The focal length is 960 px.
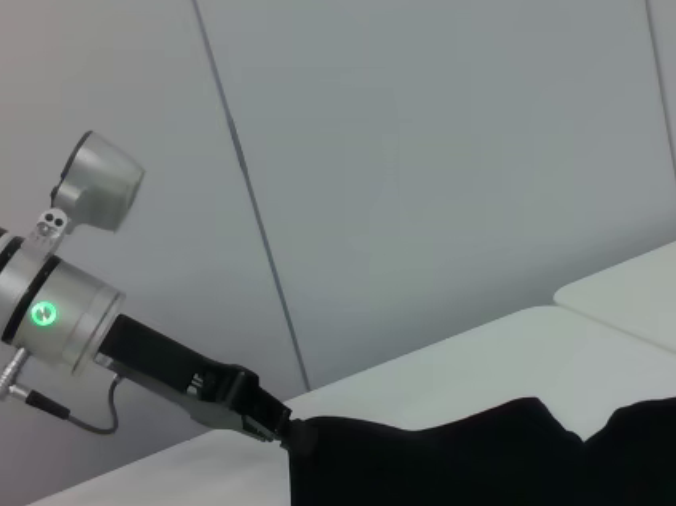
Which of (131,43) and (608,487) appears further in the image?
(131,43)

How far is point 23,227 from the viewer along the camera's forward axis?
77.1 cm

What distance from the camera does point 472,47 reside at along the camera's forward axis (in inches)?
32.16

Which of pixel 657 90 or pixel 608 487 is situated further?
pixel 657 90

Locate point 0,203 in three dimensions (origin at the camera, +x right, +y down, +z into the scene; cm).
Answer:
(-25.9, -3.9, 76.1)

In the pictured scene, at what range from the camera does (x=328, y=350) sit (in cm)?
85.7

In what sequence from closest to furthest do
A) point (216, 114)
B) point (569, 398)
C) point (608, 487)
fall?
point (608, 487)
point (569, 398)
point (216, 114)

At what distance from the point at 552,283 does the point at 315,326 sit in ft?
0.737

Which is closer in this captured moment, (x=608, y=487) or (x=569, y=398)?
(x=608, y=487)

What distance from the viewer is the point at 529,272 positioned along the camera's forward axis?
88.5cm

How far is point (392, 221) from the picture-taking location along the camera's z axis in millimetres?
840

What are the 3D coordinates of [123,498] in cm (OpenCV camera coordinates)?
(-14.9, 17.1, 69.5)

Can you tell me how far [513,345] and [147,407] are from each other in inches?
12.05

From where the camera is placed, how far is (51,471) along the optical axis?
80.8cm

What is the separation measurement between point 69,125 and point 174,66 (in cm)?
9.3

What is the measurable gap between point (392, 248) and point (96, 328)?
0.361 m

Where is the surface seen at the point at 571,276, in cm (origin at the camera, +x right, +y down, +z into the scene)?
(21.7, 2.2, 89.4)

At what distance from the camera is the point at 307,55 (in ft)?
2.579

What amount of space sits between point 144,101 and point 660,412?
44.7cm

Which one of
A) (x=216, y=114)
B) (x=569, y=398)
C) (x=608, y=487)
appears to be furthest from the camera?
(x=216, y=114)

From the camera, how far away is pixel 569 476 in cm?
55.1

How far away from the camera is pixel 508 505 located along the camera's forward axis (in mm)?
538

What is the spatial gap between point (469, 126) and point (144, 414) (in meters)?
0.367
